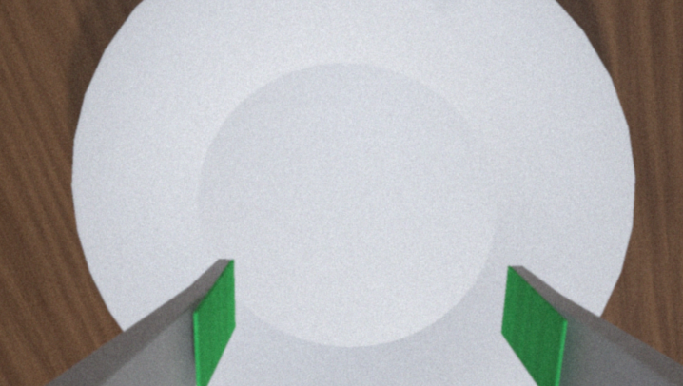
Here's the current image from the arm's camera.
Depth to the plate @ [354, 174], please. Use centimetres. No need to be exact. 20 centimetres.
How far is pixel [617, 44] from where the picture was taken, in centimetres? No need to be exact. Looks like 18 centimetres.
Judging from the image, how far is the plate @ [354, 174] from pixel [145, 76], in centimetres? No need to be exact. It comes to 10 centimetres.
